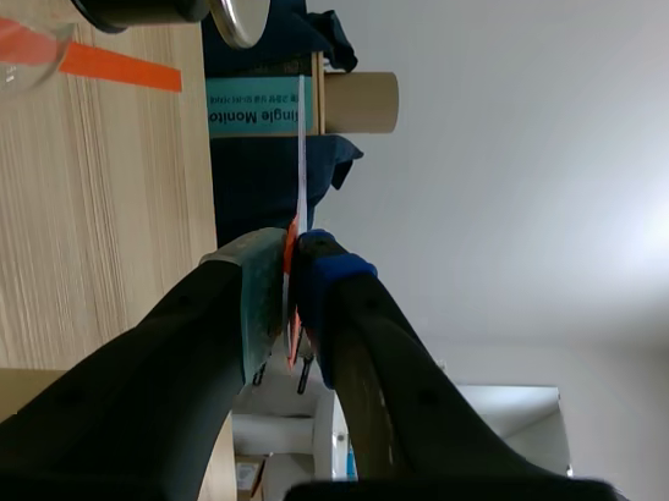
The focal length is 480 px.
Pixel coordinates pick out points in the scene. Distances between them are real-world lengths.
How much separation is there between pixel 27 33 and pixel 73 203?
0.311ft

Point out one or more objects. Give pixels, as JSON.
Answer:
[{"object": "white paddle", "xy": [302, 152]}]

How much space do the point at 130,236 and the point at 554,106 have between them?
1.067 metres

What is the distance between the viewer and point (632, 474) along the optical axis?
6.923ft

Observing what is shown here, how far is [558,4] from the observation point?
0.902 meters

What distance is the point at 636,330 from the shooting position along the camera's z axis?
211.7 centimetres

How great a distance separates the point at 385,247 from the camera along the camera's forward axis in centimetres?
172.5

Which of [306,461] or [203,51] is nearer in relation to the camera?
[203,51]

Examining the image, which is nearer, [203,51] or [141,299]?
[141,299]

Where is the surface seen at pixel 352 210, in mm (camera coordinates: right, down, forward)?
(59, -129, 1542)

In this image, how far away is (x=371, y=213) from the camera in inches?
60.91

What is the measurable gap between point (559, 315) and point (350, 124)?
179.9cm

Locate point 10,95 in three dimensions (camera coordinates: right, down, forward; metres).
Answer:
(-0.163, -0.078, 0.236)

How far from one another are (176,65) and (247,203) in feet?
0.632

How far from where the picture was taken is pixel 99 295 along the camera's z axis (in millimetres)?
314

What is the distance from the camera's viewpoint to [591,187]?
1339mm

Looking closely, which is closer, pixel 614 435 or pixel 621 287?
pixel 621 287

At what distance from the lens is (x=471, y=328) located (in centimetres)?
227.3
